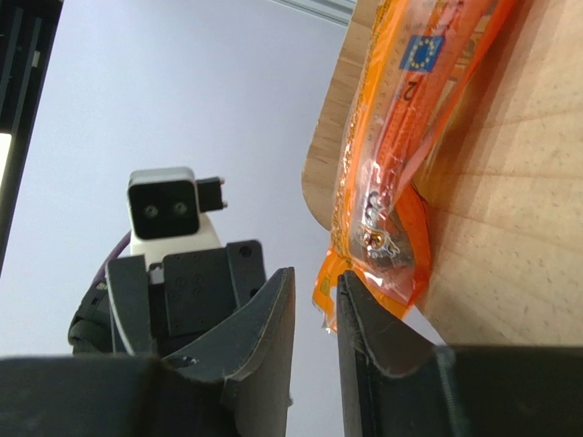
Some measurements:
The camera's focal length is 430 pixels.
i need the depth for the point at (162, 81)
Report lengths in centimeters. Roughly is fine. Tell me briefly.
In camera coordinates, the point at (162, 81) has a depth of 72 cm.
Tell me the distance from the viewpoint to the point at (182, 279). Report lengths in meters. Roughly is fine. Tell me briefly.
The distance between the lens and the point at (182, 279) is 0.26 m.
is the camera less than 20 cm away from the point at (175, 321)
No
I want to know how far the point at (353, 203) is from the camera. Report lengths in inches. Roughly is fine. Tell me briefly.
Measured from the camera, the point at (353, 203) is 6 in away.
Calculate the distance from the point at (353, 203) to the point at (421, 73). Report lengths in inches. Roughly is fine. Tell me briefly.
The Euclidean distance from the point at (353, 203) to the point at (421, 73) measures 2 in.
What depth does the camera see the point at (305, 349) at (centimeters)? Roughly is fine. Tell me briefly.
The point at (305, 349) has a depth from the camera of 80 cm.
